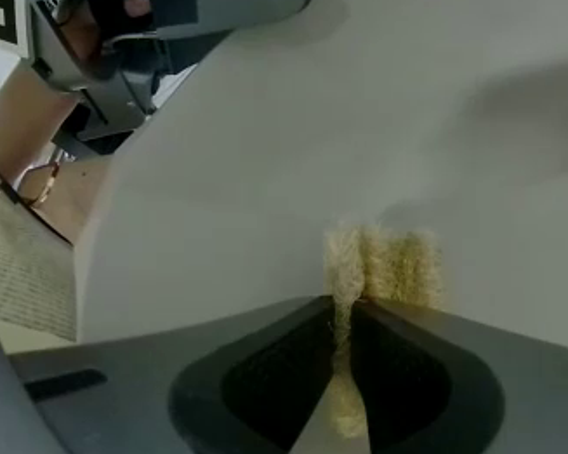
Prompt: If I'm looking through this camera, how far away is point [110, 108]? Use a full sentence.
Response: The range from the camera to point [110, 108] is 15.8 cm.

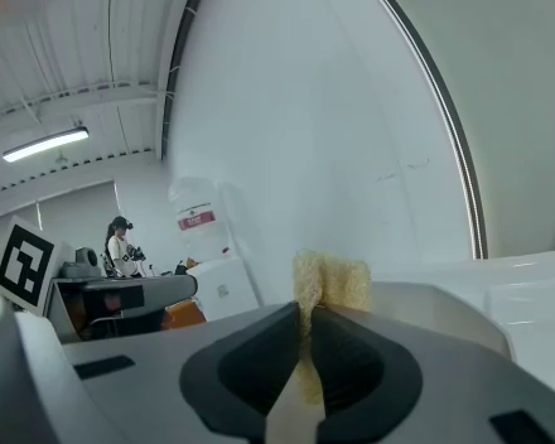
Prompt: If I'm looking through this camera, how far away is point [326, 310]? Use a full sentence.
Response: The range from the camera to point [326, 310] is 10.0 cm.

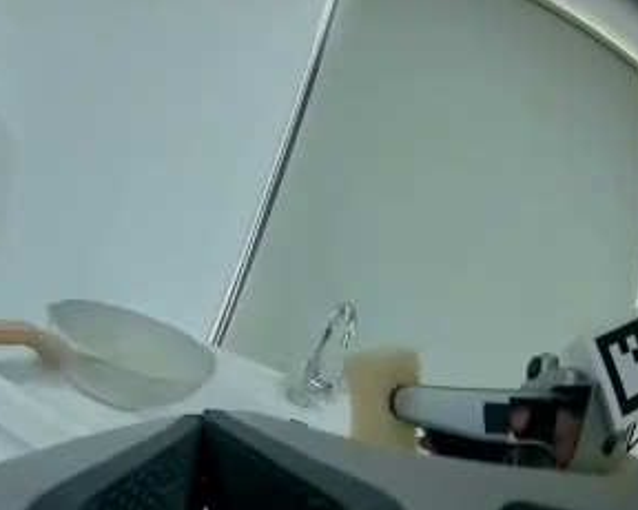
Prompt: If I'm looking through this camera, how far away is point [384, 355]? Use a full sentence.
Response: The range from the camera to point [384, 355] is 25.7 cm.

